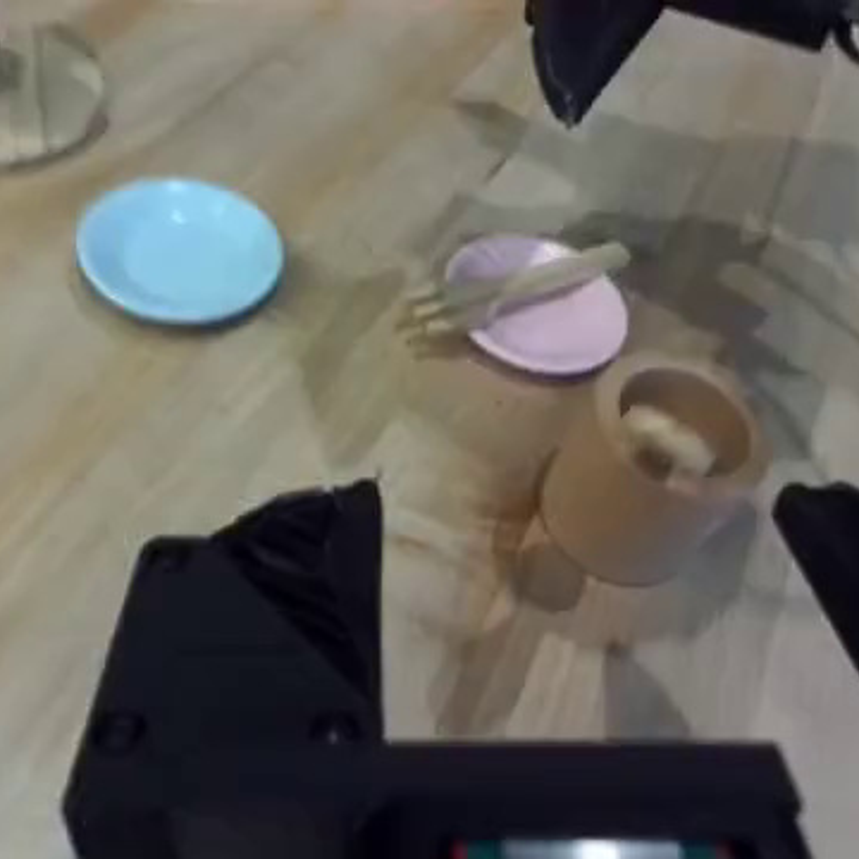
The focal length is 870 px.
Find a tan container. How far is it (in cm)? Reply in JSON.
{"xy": [633, 514], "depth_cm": 27.4}
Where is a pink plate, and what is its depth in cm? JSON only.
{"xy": [559, 337], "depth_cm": 36.3}
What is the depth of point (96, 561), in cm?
27.3
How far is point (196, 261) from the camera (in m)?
0.352
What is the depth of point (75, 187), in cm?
36.9
